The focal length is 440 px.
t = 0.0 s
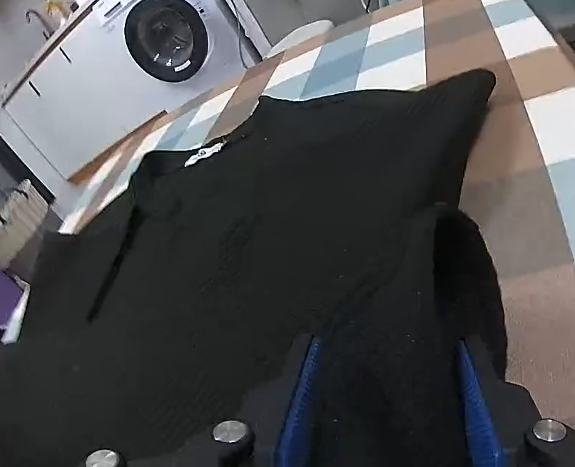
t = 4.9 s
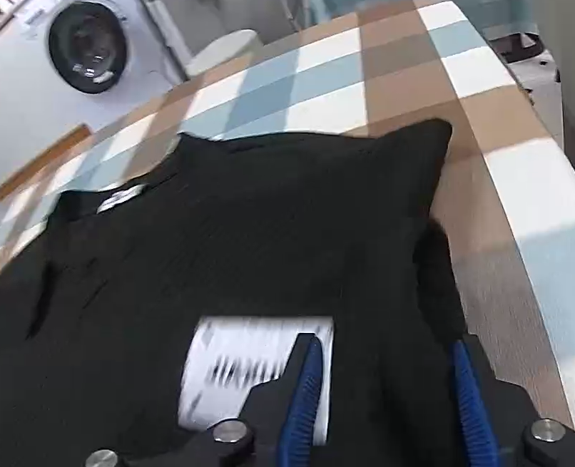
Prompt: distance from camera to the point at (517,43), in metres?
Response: approximately 0.993 m

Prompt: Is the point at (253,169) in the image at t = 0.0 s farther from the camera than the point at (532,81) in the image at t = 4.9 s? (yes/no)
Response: no

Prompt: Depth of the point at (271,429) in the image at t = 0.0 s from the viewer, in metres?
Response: approximately 0.082 m

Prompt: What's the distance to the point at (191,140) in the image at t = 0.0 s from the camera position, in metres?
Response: approximately 0.541 m

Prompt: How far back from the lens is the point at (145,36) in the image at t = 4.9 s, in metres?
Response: approximately 1.904 m

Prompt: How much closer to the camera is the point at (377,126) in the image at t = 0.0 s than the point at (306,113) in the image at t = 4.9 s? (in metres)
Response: 0.065 m

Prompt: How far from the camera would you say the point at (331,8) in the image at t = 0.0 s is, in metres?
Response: approximately 1.632 m

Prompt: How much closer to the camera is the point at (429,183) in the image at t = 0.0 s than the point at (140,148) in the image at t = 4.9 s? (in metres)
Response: 0.263 m

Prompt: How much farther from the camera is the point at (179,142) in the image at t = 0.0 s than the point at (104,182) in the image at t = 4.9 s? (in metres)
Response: 0.103 m

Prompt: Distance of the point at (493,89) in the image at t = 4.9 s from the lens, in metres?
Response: approximately 0.260 m

